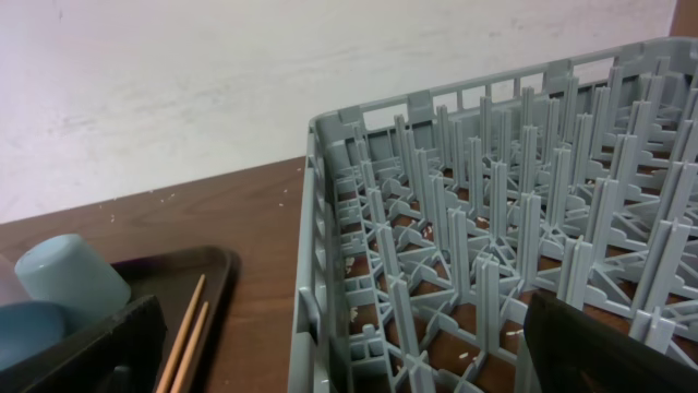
If the robot grabbed at the view's centre and missed the light-blue cup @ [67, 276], which way should the next attempt move, right or left?
left
To set a sponge in the opposite half of the image from the part of the brown tray @ [164, 274], should the robot put it in the right or left half?
right
Counting everything to the gripper's left as seen by the camera, is the light-blue cup one of the things counted?
yes
